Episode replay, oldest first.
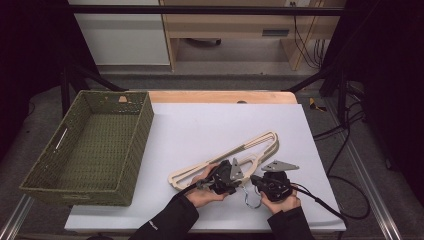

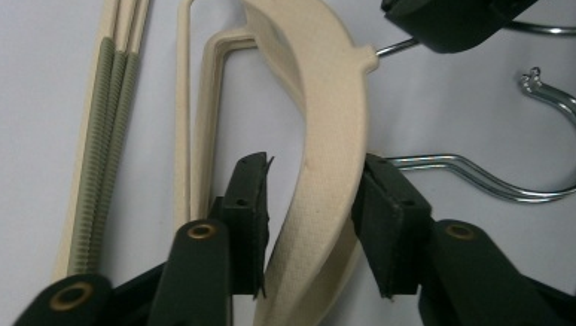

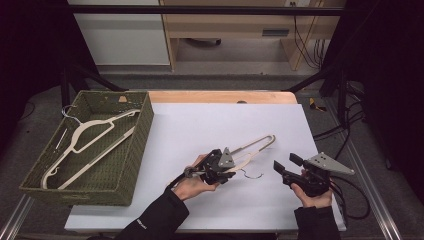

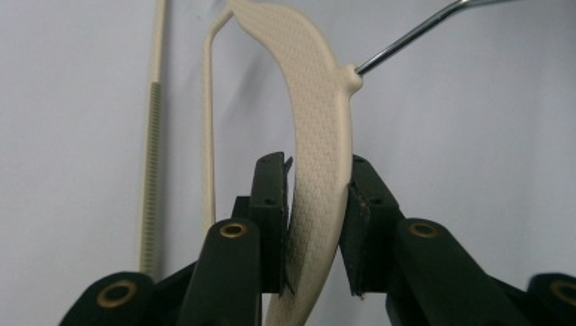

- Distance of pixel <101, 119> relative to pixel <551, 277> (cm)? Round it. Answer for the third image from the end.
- Somewhere around 19 cm.
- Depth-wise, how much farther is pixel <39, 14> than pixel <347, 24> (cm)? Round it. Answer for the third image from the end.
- 5 cm farther.
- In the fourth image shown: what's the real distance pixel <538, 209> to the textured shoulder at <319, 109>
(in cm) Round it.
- Somewhere around 13 cm.
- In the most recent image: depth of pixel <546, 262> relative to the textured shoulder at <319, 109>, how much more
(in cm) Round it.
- By about 5 cm.
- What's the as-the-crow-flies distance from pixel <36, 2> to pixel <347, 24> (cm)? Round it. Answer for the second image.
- Just about 22 cm.
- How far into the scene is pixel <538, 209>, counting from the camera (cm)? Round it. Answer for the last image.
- Looks like 15 cm.
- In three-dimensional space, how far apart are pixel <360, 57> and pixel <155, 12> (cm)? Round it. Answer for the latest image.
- Best guess: 15 cm.
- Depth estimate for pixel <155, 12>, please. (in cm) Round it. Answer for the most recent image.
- Pixel <155, 12> sits about 23 cm away.
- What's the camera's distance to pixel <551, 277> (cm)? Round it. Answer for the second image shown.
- The camera is 11 cm from pixel <551, 277>.
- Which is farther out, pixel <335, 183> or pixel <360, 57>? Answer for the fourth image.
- It's pixel <360, 57>.
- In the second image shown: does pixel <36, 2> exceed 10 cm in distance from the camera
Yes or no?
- yes
